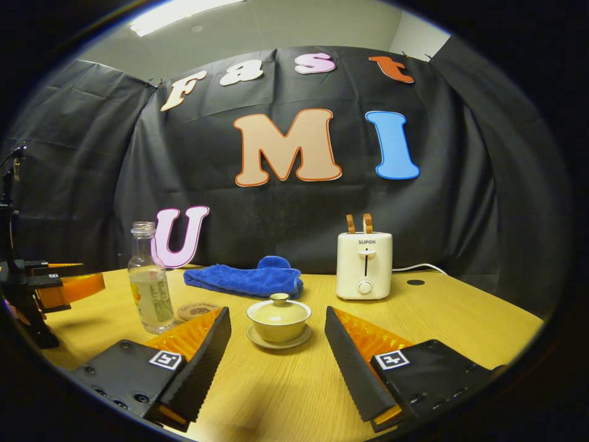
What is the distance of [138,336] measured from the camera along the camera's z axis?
189 millimetres

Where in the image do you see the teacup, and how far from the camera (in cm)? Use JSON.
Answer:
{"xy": [278, 320], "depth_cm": 22.1}

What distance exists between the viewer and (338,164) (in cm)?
65.2

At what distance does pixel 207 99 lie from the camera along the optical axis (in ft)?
2.500

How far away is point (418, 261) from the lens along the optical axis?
22.94 inches

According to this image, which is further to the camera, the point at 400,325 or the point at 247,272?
the point at 247,272

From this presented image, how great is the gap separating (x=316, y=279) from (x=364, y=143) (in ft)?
1.860

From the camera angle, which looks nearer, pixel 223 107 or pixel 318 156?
pixel 318 156

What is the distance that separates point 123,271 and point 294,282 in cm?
73.5

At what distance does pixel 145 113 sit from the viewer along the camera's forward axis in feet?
2.708

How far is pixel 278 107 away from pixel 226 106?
0.849 feet

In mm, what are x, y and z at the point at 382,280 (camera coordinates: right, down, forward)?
(193, 144, 382)

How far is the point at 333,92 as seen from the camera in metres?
0.655

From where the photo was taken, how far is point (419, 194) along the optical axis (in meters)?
0.572

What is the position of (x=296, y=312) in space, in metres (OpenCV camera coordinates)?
(0.005, 0.139, 0.238)

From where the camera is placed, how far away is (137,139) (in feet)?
2.634

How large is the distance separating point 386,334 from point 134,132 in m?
1.473

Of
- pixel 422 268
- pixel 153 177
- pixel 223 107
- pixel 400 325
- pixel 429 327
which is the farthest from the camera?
pixel 153 177
